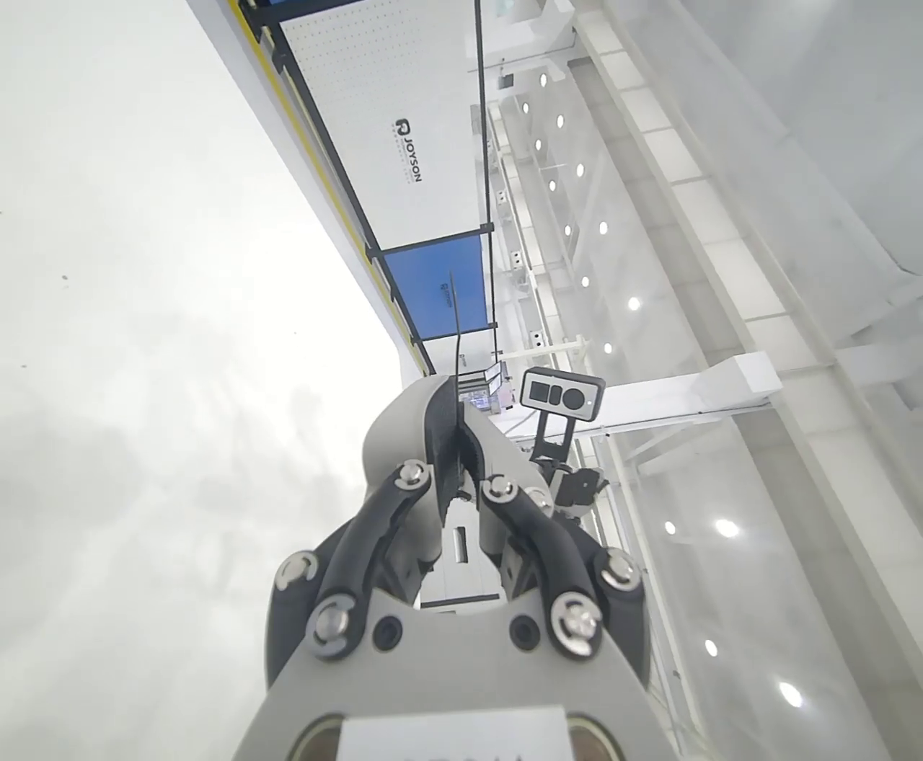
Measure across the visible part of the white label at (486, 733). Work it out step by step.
Physical span ≈ 3.3 cm
Edges: (341, 733), (567, 733)
Apparent span = 567 - 341 = 226 px
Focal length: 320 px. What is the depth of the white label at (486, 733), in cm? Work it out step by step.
Depth = focal length × physical span / apparent span = 320 × 3.3 / 226 = 4.7 cm
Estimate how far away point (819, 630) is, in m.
2.817
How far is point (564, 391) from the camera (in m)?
0.270
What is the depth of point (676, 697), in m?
4.198
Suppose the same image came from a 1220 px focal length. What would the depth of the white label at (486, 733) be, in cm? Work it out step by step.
Depth = focal length × physical span / apparent span = 1220 × 3.3 / 226 = 17.8 cm
